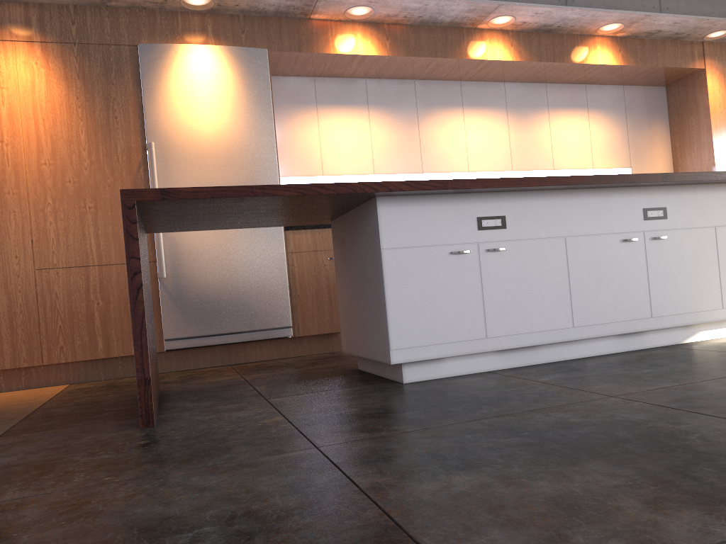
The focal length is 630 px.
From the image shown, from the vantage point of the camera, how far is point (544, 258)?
3.28 meters

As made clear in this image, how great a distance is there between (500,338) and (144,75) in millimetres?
3316

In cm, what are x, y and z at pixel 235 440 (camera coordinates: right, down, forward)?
(-52, 52, 213)

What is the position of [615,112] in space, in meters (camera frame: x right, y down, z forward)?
(2.41, -1.86, 6.72)

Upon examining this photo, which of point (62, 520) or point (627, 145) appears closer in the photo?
point (62, 520)

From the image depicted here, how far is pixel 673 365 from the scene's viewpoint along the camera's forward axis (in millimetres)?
2855

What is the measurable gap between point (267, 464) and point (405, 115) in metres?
4.69

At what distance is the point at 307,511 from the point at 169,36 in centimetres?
438

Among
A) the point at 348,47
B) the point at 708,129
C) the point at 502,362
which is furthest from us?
the point at 708,129

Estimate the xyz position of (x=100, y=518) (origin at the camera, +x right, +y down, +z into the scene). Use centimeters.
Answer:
(-66, 53, 144)

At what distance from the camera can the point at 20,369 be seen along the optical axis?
4.38 meters

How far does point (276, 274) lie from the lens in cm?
488

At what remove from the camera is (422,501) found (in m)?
1.35

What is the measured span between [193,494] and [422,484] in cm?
57

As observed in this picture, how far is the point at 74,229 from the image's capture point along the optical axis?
447cm

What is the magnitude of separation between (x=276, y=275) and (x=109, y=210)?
1286 mm

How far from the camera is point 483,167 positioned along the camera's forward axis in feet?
20.3

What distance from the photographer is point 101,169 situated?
179 inches

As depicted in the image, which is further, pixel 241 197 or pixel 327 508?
pixel 241 197

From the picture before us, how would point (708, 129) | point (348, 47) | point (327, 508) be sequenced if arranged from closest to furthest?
point (327, 508) < point (348, 47) < point (708, 129)

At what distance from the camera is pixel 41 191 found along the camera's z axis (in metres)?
4.41

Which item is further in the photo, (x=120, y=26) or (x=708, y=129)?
(x=708, y=129)

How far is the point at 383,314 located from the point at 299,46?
2975mm
